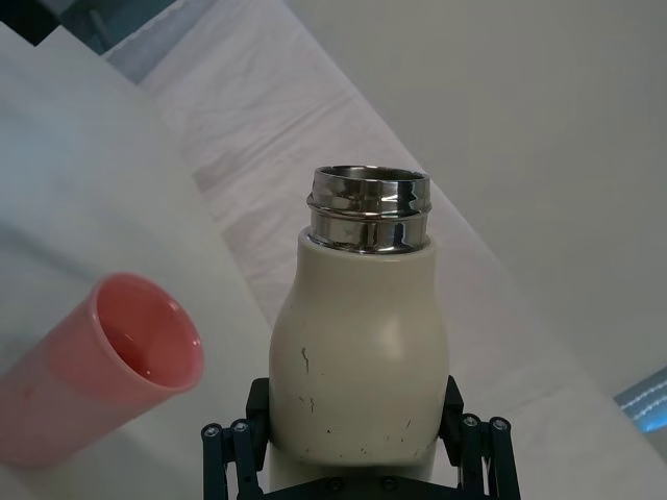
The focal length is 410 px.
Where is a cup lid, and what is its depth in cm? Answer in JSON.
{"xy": [104, 366], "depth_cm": 16.5}
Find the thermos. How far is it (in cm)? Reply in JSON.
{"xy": [360, 353], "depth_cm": 13.3}
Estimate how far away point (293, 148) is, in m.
0.690
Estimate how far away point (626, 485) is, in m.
0.446
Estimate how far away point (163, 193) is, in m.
0.528
